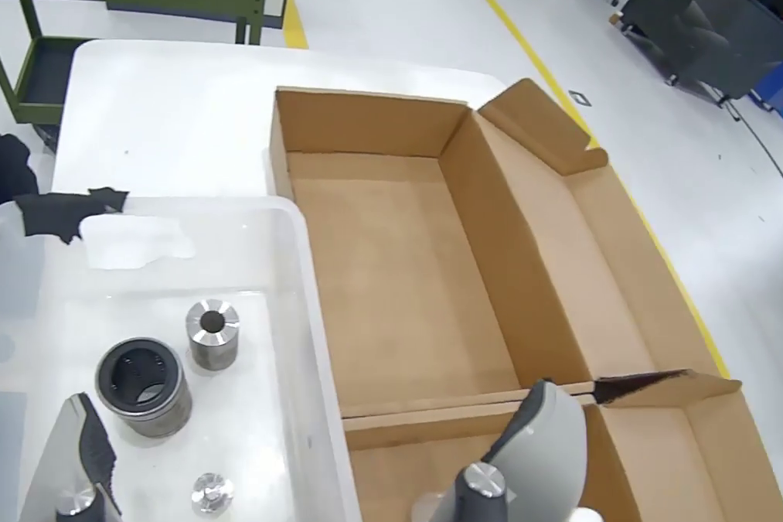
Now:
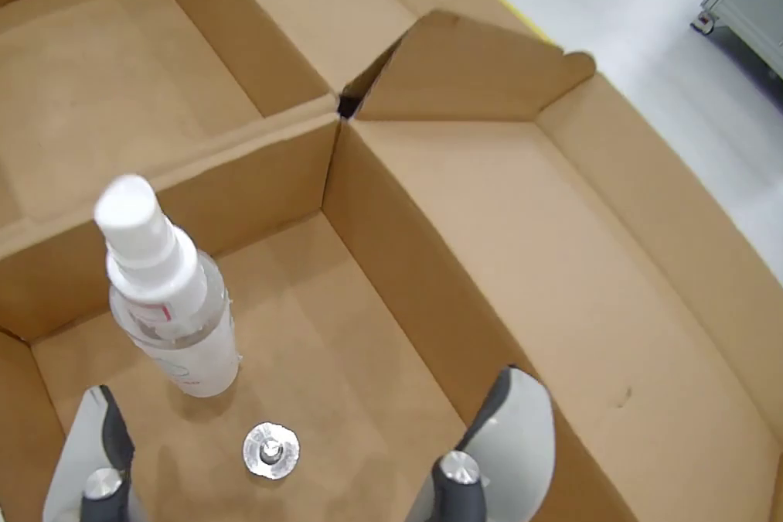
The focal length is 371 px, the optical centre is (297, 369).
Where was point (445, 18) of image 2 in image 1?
[685, 376]
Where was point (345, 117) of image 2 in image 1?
[597, 402]
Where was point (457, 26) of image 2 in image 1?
[687, 378]
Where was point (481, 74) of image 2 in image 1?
[678, 392]
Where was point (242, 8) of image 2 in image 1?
[531, 272]
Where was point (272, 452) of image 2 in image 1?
out of view
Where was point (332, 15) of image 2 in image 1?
[583, 295]
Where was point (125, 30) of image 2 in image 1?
[417, 220]
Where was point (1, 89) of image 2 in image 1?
[322, 232]
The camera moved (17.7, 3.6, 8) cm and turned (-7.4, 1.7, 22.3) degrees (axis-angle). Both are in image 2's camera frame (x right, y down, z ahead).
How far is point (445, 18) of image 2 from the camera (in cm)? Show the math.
Match in image 1: (685, 376)
Lens distortion: too large to triangulate
Estimated depth ≈ 16.5 cm
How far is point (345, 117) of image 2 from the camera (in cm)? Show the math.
Match in image 1: (597, 402)
Lens distortion: too large to triangulate
Estimated depth ≈ 19.1 cm
